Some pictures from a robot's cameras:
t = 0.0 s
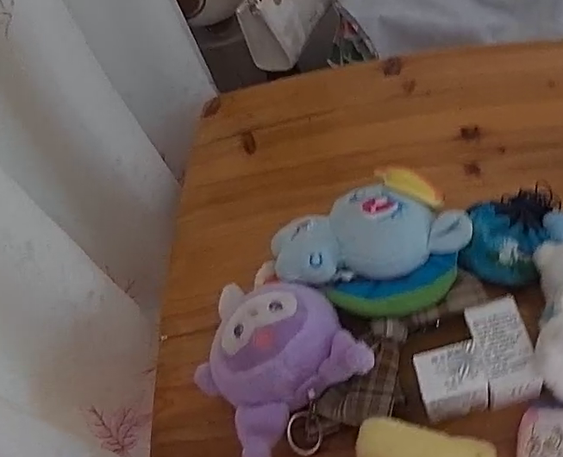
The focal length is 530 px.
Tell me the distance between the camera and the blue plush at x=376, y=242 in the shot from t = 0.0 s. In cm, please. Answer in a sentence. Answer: The camera is 33.3 centimeters from the blue plush at x=376, y=242 in the shot from t = 0.0 s.
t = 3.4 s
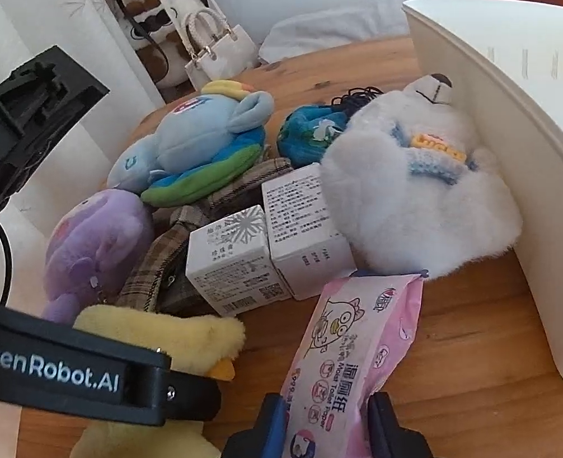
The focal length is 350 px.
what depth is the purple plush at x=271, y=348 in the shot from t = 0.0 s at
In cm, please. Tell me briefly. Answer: It's about 30.8 centimeters away.
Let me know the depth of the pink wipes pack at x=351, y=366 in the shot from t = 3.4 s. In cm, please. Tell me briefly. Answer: It's roughly 10.1 centimeters from the lens.
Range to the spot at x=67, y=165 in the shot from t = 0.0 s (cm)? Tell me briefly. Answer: About 48.5 centimeters.
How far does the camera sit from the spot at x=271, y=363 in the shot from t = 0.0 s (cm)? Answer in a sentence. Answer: The camera is 30.4 centimeters from the spot at x=271, y=363 in the shot from t = 0.0 s.
